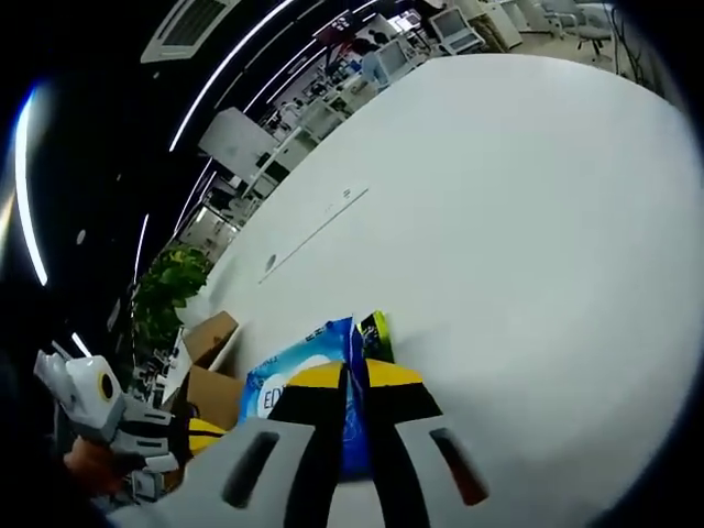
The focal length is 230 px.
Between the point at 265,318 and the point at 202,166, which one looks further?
the point at 202,166

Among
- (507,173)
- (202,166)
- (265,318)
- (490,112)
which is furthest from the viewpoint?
(202,166)

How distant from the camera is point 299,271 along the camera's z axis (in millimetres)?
352

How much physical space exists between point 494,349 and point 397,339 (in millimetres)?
78

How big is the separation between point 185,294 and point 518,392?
782mm

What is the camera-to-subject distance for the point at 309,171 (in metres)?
0.666

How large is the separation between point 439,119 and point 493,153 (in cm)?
16.2

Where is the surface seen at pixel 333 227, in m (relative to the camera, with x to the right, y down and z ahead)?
(-0.029, -0.049, 0.349)

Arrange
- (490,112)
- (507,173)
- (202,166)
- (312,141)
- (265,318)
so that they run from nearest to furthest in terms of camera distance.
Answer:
(507,173) → (490,112) → (265,318) → (312,141) → (202,166)

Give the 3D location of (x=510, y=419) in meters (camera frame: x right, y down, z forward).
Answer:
(0.091, 0.092, 0.085)

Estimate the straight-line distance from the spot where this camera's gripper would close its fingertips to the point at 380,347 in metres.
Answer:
0.043

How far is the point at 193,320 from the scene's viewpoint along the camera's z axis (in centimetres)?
62.0

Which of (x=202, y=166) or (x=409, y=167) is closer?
(x=409, y=167)

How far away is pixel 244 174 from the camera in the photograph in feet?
16.292

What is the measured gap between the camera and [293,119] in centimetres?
441.4

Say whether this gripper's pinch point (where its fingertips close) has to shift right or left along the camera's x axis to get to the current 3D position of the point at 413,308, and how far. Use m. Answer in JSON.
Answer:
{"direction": "right", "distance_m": 0.037}

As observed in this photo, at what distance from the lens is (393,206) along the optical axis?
10.70 inches

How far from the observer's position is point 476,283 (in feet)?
0.497

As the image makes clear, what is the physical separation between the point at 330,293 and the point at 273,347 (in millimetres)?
121

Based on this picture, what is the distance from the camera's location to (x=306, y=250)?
1.224 ft

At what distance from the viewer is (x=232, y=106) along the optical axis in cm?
426.3

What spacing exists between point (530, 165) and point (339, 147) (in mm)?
524

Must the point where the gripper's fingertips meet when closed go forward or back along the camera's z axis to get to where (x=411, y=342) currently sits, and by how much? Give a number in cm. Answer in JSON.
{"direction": "forward", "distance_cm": 3.6}

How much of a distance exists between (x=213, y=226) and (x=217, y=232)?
0.192 meters

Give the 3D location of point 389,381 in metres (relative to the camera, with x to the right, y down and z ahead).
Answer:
(0.016, 0.052, 0.088)

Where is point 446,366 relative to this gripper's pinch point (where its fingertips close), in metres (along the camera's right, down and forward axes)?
(0.051, 0.017, 0.007)

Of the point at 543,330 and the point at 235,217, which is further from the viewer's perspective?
the point at 235,217
